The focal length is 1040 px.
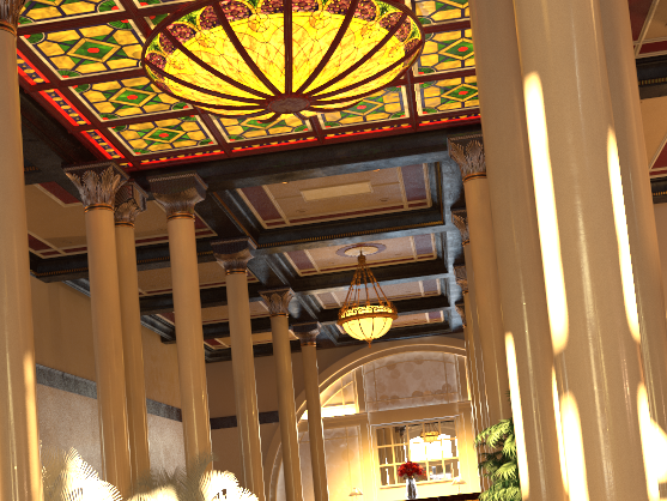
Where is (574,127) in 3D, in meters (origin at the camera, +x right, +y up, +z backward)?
(0.96, 0.48, -4.25)

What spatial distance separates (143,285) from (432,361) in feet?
35.4

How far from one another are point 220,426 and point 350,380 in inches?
156

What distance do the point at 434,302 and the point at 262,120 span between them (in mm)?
13709

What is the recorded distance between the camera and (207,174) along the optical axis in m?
14.5

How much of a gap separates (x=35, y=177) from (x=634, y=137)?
842cm

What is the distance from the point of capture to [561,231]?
419cm

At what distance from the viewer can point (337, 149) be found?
14329mm

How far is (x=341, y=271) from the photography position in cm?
2165

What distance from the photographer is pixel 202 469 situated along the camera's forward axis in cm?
1291

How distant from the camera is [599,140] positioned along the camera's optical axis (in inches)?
167

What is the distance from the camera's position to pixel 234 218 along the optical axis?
53.8ft

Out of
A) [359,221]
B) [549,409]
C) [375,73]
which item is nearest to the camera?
[549,409]

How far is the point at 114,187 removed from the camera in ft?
44.2

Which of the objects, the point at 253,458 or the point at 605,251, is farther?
the point at 253,458

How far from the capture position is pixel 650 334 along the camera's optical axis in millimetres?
7362

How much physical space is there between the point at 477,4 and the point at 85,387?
14.0m

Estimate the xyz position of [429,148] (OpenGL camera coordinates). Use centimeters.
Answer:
(128, 134, -1422)

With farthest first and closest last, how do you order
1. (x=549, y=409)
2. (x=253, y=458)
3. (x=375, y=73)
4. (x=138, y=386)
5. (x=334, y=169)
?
(x=253, y=458) → (x=334, y=169) → (x=138, y=386) → (x=375, y=73) → (x=549, y=409)

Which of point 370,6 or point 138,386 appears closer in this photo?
point 370,6

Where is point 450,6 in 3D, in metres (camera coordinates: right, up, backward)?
(1.16, 2.41, -10.89)

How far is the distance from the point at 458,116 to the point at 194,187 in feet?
11.6

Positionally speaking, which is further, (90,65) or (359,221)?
(359,221)
